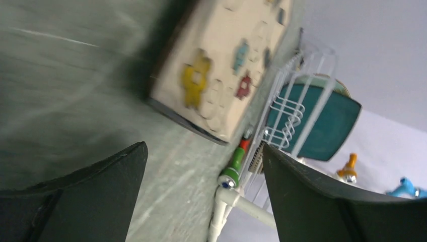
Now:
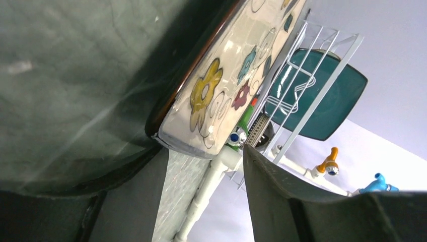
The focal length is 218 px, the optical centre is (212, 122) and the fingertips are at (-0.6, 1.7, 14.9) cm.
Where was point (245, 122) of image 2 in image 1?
[235, 166]
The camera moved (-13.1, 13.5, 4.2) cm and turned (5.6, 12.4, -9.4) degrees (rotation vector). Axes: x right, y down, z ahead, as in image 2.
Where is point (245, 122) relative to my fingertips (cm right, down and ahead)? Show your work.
Match in image 1: (235, 166)
Lens distortion: small
Without the rotation = (235, 166) rotated by (-5.6, -12.4, 9.4) degrees = (178, 188)
Parallax in x = 178 - 245 = -67 px
Pixels from centre = 178 - 212 = -34 px
Depth = (focal length × move right - pixels from centre × move ahead) / parallax = (218 × (-13.1) - (-34) × 4.2) / (-67) = (-2855.8 - (-142.8)) / (-67) = -2713 / (-67) = 40.5 cm
Right of the camera = (x - centre x) × depth / focal length = (245 - 212) × 40.5 / 218 = 6.1 cm
Down from the camera = (y - centre y) × depth / focal length = (122 - 122) × 40.5 / 218 = 0.0 cm
Offset = (right, down, depth) - fingertips = (6.1, 0.0, 40.5) - (-0.6, 1.7, 14.9) = (6.7, -1.7, 25.6) cm
Between the fingers? no
